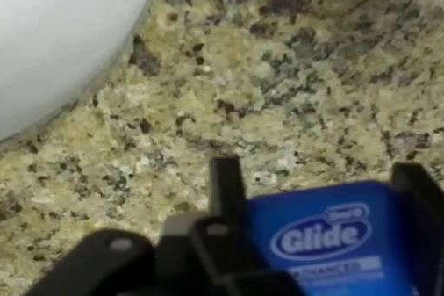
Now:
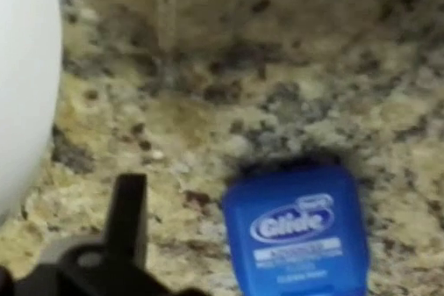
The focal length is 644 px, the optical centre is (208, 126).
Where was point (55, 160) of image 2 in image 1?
[132, 62]
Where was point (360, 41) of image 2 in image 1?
[361, 7]
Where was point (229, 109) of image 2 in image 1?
[265, 42]
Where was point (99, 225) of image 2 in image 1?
[148, 118]
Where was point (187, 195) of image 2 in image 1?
[219, 103]
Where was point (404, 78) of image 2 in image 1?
[384, 37]
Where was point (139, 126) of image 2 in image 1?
[200, 46]
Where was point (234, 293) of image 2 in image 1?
hidden
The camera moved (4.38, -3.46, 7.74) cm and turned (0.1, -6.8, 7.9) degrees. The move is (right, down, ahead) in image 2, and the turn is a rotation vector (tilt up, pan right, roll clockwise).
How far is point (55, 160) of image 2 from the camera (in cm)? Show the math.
In image 1: (132, 62)
Lens distortion: small
Without the rotation = (132, 62) rotated by (-0.1, 6.8, -7.9) degrees = (201, 69)
Shift in x = 201 - 55 = 146 px
Pixels from centre = 201 - 208 = -7 px
Depth = (focal length * move right - pixels from centre * move ahead) / shift = (644 * 4.38 - (-7) * 7.74) / 146 = (2820.72 - (-54.18)) / 146 = 2874.9 / 146 = 19.7 cm
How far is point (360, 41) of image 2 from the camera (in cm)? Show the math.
In image 1: (361, 7)
Lens distortion: small
Without the rotation = (361, 7) rotated by (-0.1, 6.8, -7.9) degrees = (425, -22)
Shift in x = 425 - 360 = 65 px
Pixels from centre = 425 - 208 = 217 px
Depth = (focal length * move right - pixels from centre * move ahead) / shift = (644 * 4.38 - 217 * 7.74) / 65 = (2820.72 - 1679.58) / 65 = 1141.14 / 65 = 17.6 cm
